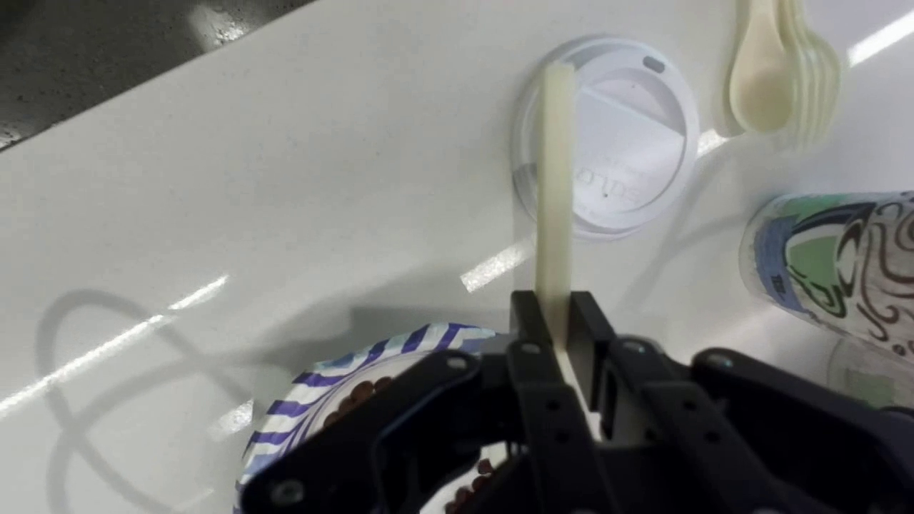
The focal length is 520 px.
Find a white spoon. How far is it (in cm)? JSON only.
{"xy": [762, 72], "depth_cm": 24.7}
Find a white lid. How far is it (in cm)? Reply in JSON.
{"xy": [636, 115], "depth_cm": 22.3}
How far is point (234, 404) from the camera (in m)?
0.219
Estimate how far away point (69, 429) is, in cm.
20.3
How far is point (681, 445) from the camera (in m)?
0.088
